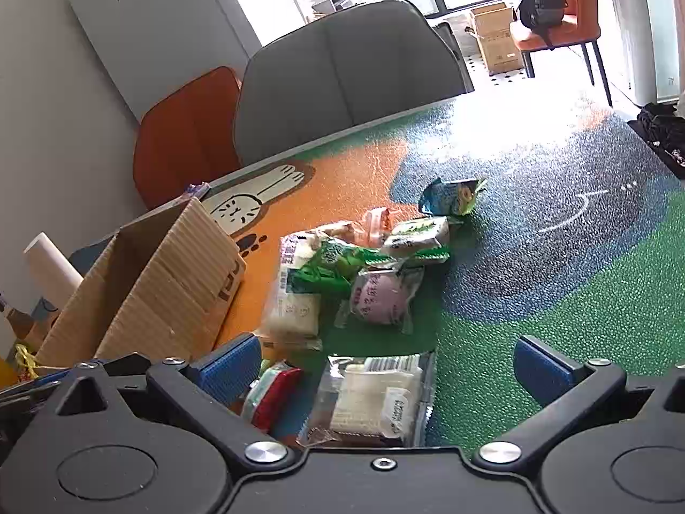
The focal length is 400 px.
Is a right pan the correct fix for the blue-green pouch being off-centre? Yes
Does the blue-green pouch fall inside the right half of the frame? Yes
